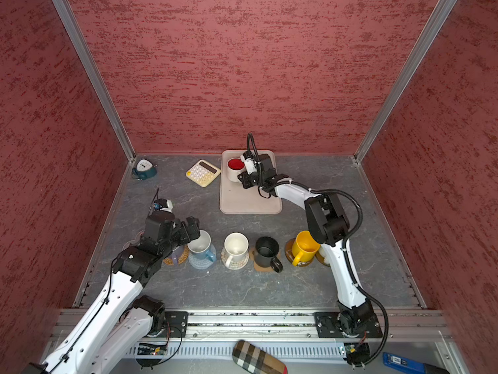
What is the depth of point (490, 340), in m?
0.63
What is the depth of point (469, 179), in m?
0.68
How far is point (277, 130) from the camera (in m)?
1.14
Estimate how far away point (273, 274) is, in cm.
86.0
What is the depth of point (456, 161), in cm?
72.8
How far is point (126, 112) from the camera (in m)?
1.08
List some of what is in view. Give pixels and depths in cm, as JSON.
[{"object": "dark brown glossy coaster", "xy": [288, 249], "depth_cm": 91.5}, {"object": "multicolour woven coaster", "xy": [235, 264], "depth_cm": 87.5}, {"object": "black mug", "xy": [266, 248], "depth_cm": 90.1}, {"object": "grey knitted coaster", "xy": [205, 263], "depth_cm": 88.3}, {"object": "paw shaped cork coaster", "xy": [258, 269], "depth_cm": 86.5}, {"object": "yellow calculator", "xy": [203, 172], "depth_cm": 114.1}]
